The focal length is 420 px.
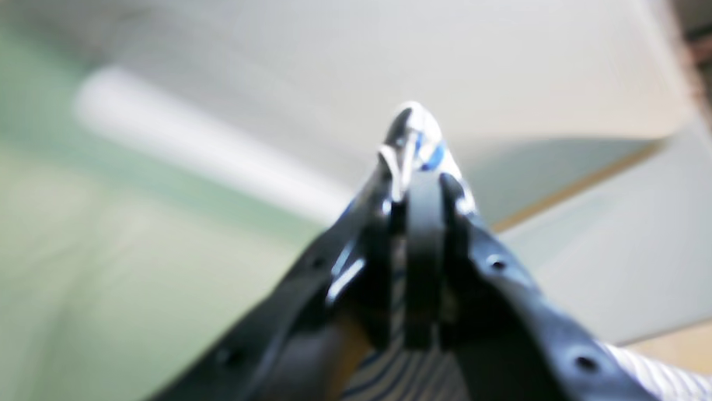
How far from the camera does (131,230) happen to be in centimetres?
46.9

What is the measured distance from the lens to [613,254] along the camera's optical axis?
2.178ft

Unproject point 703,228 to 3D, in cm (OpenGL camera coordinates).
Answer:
(52.3, -4.1, -57.4)

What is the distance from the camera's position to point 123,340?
0.411m

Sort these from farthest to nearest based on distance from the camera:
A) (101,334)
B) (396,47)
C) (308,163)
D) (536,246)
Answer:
(536,246) → (308,163) → (396,47) → (101,334)

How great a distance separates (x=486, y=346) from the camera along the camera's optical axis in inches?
3.06

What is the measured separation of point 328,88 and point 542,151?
352 mm

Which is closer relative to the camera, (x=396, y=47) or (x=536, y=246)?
(x=396, y=47)

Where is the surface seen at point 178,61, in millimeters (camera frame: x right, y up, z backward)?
(-189, 149, -492)

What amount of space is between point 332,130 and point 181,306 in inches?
11.11

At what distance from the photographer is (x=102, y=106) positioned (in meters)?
0.521

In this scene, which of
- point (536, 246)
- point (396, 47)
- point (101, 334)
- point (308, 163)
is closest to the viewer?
point (101, 334)

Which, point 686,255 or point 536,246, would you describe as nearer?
point 686,255

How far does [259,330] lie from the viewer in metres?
0.070

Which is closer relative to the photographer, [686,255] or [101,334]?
[101,334]

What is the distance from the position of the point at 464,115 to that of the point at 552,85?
122 millimetres

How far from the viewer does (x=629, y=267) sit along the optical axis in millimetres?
638

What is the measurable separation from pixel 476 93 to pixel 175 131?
0.381 m

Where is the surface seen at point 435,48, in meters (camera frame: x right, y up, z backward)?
(0.094, 0.176, -0.494)

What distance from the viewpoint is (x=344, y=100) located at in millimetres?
545

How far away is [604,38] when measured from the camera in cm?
49.4

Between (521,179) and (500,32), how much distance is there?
29.2cm

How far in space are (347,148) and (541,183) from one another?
35.3 centimetres
